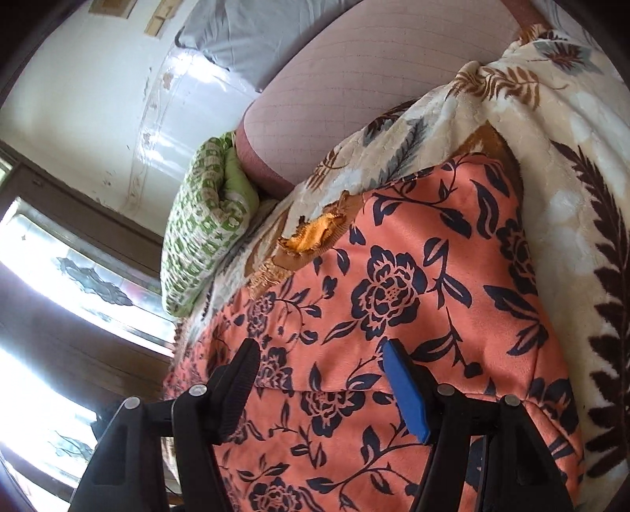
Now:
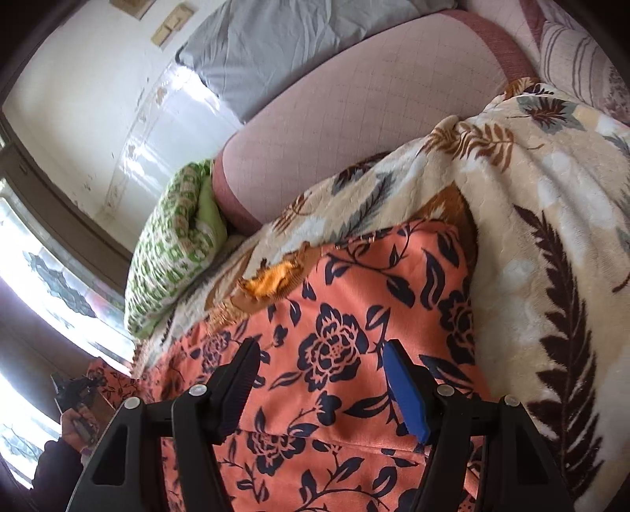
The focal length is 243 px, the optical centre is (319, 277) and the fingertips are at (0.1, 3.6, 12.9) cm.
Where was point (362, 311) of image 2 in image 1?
[418, 247]
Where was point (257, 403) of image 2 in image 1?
[310, 359]
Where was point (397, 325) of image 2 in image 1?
[458, 256]
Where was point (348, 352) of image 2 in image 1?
[405, 294]
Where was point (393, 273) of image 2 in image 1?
[445, 206]
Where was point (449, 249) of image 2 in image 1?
[497, 179]
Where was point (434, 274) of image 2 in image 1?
[487, 204]
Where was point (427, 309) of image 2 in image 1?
[486, 238]
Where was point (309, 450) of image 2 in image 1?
[370, 404]
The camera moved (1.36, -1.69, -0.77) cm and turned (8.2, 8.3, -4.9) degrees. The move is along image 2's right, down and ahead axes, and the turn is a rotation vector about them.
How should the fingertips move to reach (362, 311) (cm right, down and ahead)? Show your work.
Match in image 1: (418, 247)
Lens distortion: too large to triangulate
Estimated depth ≈ 17.3 cm
Right of the camera = (x - centre x) * depth / focal length = (362 - 319) * 17.3 / 243 = 3.1 cm
Down from the camera = (y - centre y) * depth / focal length = (311 - 277) * 17.3 / 243 = 2.4 cm
From the fingertips = (right, down, depth) - fingertips = (3.1, 2.4, 17.3) - (0.1, 3.6, 12.9) = (3.0, -1.2, 4.4) cm
Between the fingers? no
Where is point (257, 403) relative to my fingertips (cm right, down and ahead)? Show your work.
Match in image 1: (310, 359)
Lens distortion: too large to triangulate
Estimated depth ≈ 19.4 cm
Right of the camera ≈ -5.6 cm
Down from the camera ≈ 11.4 cm
From the fingertips = (right, down, depth) - fingertips = (-5.6, 11.4, 19.4) - (0.1, 3.6, 12.9) = (-5.7, 7.8, 6.5) cm
Between the fingers? no
